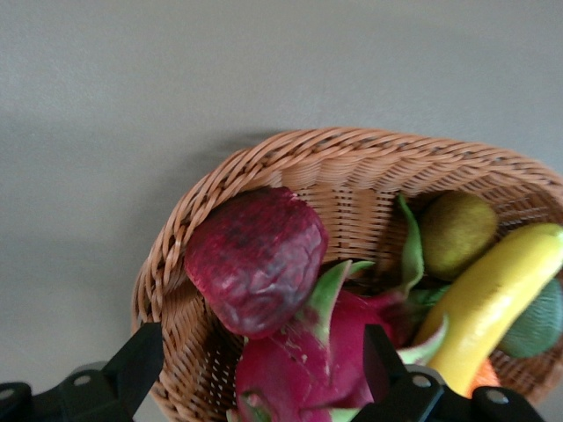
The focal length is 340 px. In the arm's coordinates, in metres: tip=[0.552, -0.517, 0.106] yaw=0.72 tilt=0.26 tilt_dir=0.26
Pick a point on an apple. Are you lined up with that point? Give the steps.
Apple: pixel (254, 260)
Where the gripper would land: (259, 331)
Offset right in the picture ≈ -0.001 m
Offset up in the picture ≈ 0.040 m
Picture right, in the arm's axes = (cos(yaw), sin(yaw)) = (cos(0.72), sin(0.72)) = (0.752, 0.659)
Picture up, in the arm's axes = (-sin(yaw), cos(yaw)) = (-0.659, 0.752)
Move = offset right * picture right + offset up * picture up = -0.001 * (0.752, 0.659) + 0.040 * (-0.659, 0.752) = (-0.027, 0.029) m
New position = tip + move = (0.552, -0.517) + (-0.027, 0.029) = (0.525, -0.488) m
Distance to move = sqrt((-0.027)^2 + 0.029^2) = 0.040 m
Lined up (within 0.02 m)? 0.040 >= 0.02, so no
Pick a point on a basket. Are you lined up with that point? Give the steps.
Basket: pixel (352, 167)
Where the gripper would land: (259, 331)
Offset right in the picture ≈ 0.072 m
Offset up in the picture ≈ 0.079 m
Picture right, in the arm's axes = (cos(yaw), sin(yaw)) = (cos(0.72), sin(0.72)) = (0.752, 0.659)
Picture up, in the arm's axes = (-sin(yaw), cos(yaw)) = (-0.659, 0.752)
Move = offset right * picture right + offset up * picture up = 0.072 * (0.752, 0.659) + 0.079 * (-0.659, 0.752) = (0.002, 0.107) m
New position = tip + move = (0.552, -0.517) + (0.002, 0.107) = (0.554, -0.410) m
Distance to move = sqrt(0.002^2 + 0.107^2) = 0.107 m
Lined up (within 0.02 m)? 0.107 >= 0.02, so no
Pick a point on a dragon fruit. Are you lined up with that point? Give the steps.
Dragon fruit: pixel (308, 360)
Where the gripper would land: (259, 331)
Offset right in the picture ≈ 0.026 m
Offset up in the picture ≈ -0.019 m
Picture right, in the arm's axes = (cos(yaw), sin(yaw)) = (cos(0.72), sin(0.72)) = (0.752, 0.659)
Picture up, in the arm's axes = (-sin(yaw), cos(yaw)) = (-0.659, 0.752)
Move = offset right * picture right + offset up * picture up = 0.026 * (0.752, 0.659) + (-0.019) * (-0.659, 0.752) = (0.032, 0.003) m
New position = tip + move = (0.552, -0.517) + (0.032, 0.003) = (0.584, -0.514) m
Distance to move = sqrt(0.032^2 + 0.003^2) = 0.032 m
Lined up (within 0.02 m)? 0.032 >= 0.02, so no
